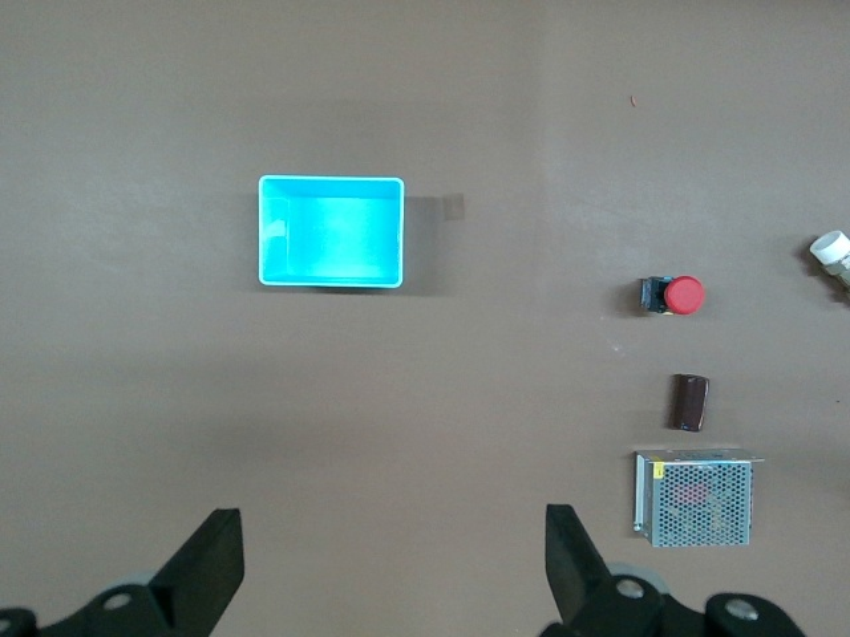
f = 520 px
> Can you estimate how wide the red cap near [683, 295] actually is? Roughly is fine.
About 4cm.
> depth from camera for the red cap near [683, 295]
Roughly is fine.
Maybe 51cm.
